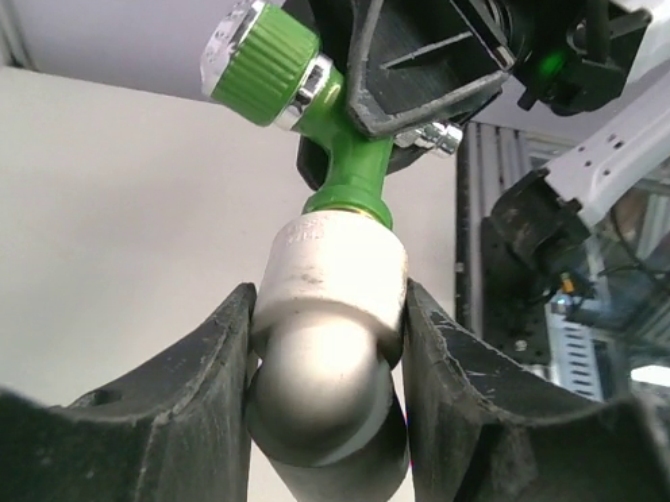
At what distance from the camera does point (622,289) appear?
~24.9in
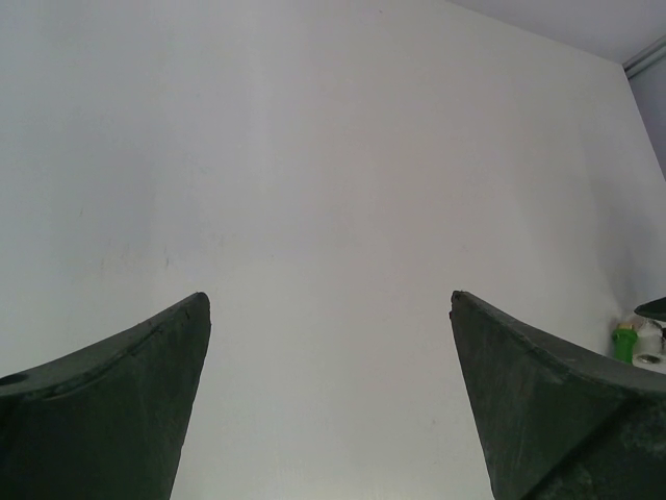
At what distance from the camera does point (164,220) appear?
~13.9in
